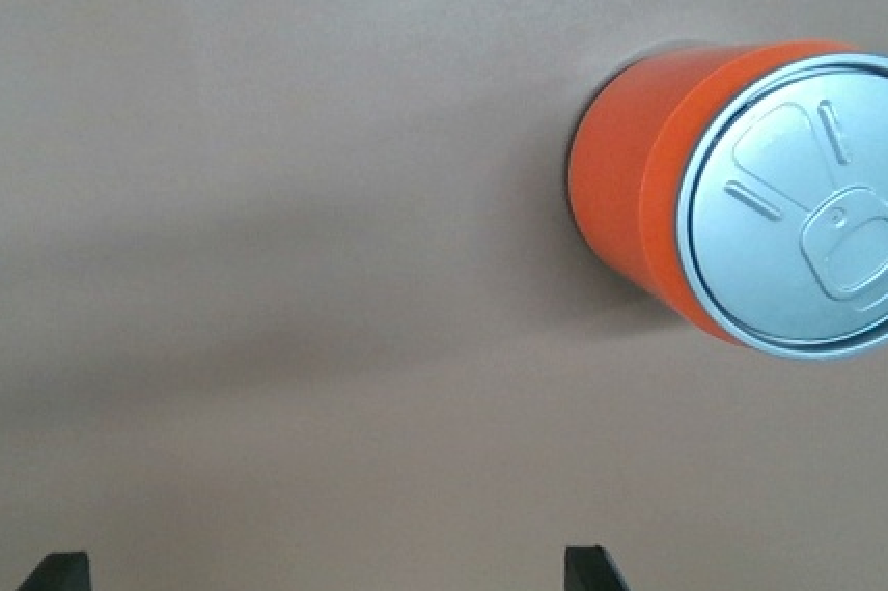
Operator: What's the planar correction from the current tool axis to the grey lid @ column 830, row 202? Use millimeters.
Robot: Move the gripper 252 millimeters to the right and 64 millimeters up.
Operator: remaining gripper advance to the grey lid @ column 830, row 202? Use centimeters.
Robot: Around 26.8 centimeters to go.
